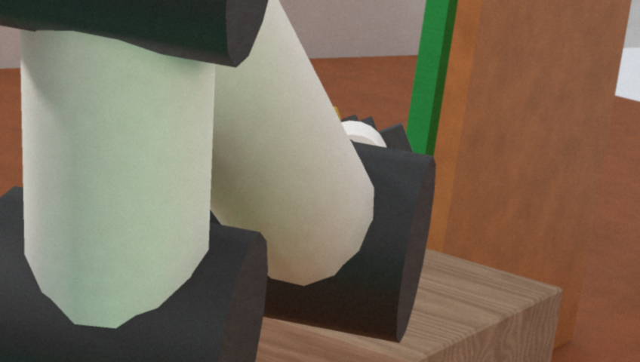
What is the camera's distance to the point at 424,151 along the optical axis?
3510 mm

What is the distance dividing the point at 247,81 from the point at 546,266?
2.552 meters

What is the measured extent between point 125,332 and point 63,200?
0.071 m

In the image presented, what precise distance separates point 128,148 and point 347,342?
1.813m

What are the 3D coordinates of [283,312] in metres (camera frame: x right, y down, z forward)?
(-0.020, 0.073, 1.414)

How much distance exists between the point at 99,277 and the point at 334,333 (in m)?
1.776

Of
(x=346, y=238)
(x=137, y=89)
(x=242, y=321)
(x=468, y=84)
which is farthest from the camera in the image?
(x=468, y=84)

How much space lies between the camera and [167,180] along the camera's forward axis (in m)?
1.061

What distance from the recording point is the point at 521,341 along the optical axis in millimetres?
3073

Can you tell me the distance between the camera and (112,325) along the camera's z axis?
110.0 cm

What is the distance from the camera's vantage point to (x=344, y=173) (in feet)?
4.260

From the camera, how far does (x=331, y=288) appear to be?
1390mm

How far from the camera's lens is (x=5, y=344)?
110.8 centimetres

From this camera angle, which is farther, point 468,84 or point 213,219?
point 468,84

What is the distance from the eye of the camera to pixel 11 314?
1107 mm

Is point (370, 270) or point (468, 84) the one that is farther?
point (468, 84)

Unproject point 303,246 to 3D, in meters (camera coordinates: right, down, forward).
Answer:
(-0.009, 0.034, 1.329)

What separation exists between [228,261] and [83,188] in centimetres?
8.7

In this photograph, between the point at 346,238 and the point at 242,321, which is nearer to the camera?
the point at 242,321

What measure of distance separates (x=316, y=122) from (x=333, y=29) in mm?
4254

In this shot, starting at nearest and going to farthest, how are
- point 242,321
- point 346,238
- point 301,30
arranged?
point 242,321
point 346,238
point 301,30

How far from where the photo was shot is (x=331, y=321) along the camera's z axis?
141.0cm

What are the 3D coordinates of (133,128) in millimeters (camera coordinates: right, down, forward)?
(-76, -21, 1037)
